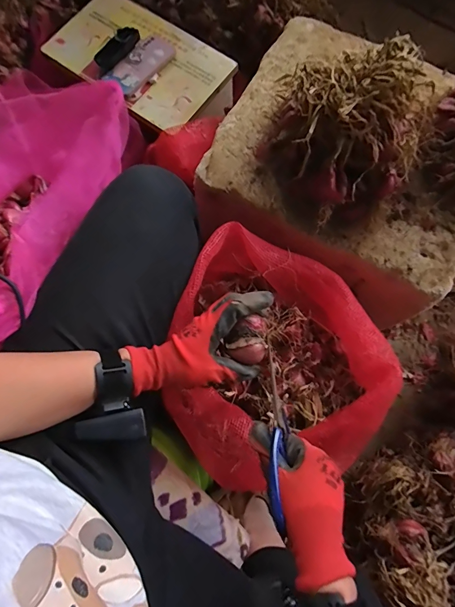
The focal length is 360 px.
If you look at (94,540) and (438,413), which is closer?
(94,540)

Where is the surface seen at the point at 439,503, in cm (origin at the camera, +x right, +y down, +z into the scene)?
(38.0, 35.9, 64.2)

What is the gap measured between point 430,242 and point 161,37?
0.729m

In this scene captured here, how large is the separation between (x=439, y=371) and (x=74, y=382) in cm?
76.5

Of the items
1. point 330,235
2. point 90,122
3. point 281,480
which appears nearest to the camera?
point 281,480

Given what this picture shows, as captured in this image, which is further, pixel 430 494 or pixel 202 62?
pixel 202 62

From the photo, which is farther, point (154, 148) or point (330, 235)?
point (154, 148)

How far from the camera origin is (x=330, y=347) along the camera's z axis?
23.68 inches

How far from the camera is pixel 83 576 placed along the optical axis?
22.3 centimetres

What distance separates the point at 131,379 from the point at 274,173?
0.399m

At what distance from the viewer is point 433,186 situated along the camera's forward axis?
556mm

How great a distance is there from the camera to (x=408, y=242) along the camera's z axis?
1.807 ft

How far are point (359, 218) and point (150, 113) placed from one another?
0.520 meters

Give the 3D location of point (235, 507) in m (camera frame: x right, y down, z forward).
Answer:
(0.014, 0.334, 0.587)

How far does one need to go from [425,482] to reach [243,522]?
0.334 metres

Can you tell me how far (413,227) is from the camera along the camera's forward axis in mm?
557

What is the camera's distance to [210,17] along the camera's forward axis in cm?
91.7

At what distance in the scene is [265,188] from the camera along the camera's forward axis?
0.576 metres

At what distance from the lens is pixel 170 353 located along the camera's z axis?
1.292ft

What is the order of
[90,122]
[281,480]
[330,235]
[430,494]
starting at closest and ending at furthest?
[281,480], [90,122], [330,235], [430,494]

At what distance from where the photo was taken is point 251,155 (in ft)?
1.930

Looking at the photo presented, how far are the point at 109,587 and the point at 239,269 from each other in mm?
423

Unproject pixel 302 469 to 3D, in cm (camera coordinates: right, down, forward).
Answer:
(7.4, 16.4, 35.3)
